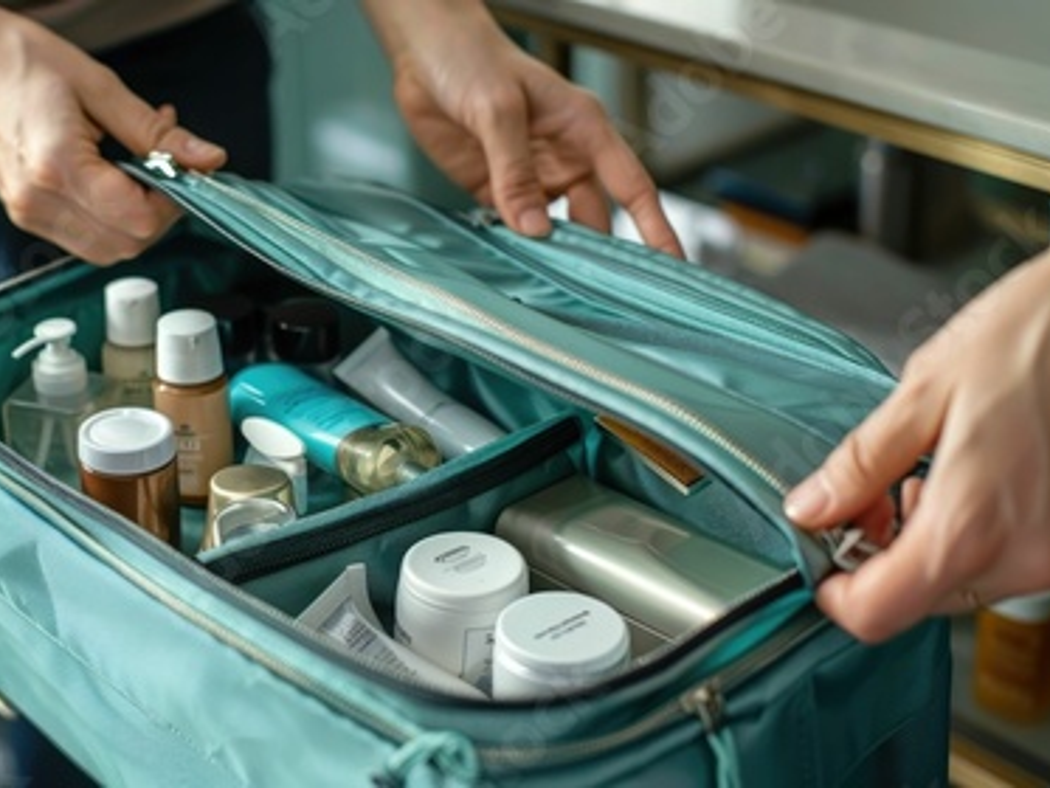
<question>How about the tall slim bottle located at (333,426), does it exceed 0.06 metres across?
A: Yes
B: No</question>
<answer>B</answer>
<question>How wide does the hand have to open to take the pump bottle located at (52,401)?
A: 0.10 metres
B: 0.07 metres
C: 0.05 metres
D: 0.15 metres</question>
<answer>C</answer>
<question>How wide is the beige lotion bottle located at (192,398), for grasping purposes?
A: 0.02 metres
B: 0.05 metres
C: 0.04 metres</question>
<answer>C</answer>
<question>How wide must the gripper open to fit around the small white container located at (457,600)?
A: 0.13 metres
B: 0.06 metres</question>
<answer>B</answer>
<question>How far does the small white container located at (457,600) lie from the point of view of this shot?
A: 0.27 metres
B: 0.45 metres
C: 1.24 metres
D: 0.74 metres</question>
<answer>C</answer>
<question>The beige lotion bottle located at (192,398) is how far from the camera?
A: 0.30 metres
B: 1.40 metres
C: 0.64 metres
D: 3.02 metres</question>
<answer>B</answer>
